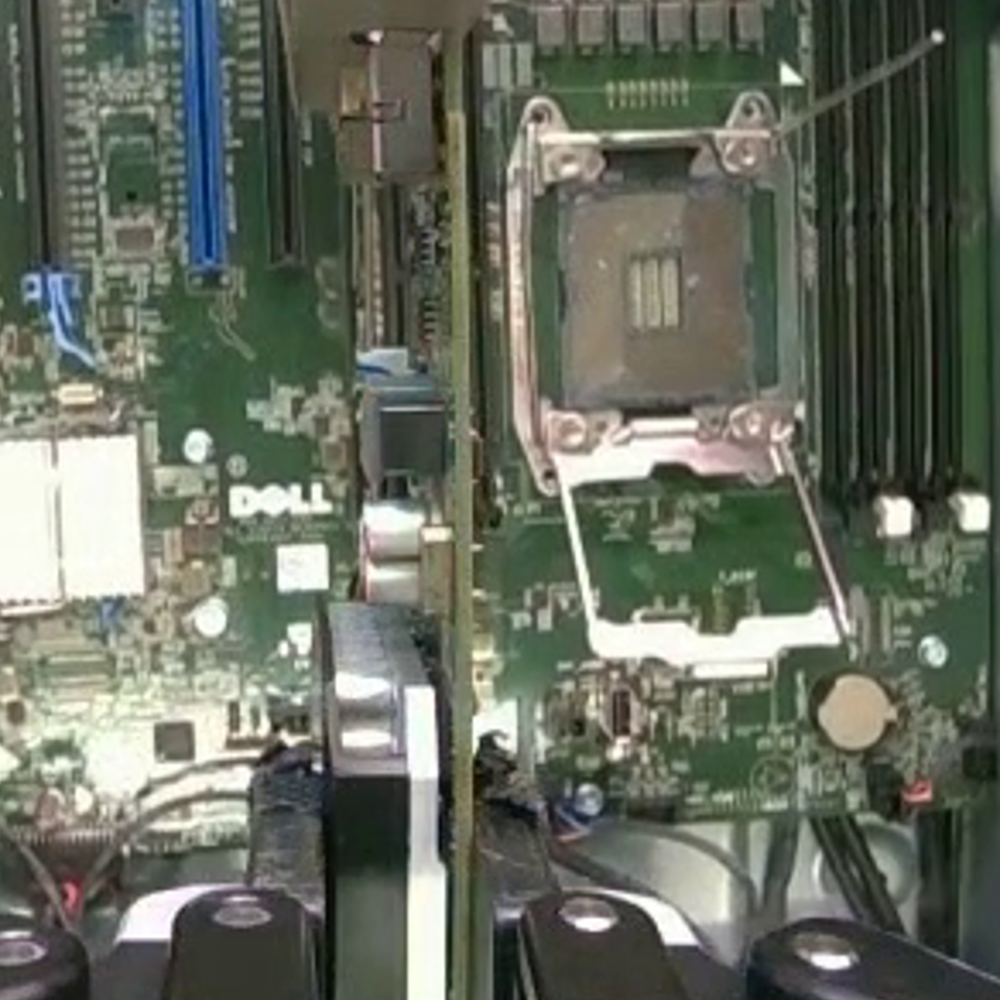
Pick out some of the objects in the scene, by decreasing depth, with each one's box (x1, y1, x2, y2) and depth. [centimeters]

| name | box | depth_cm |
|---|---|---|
| black cable bundle | [808, 815, 904, 935] | 37.9 |
| black cable bundle | [911, 808, 962, 959] | 37.7 |
| black cable bundle | [753, 815, 801, 935] | 37.6 |
| silver cpu socket | [503, 92, 846, 678] | 35.3 |
| black memory slot | [462, 31, 503, 452] | 35.0 |

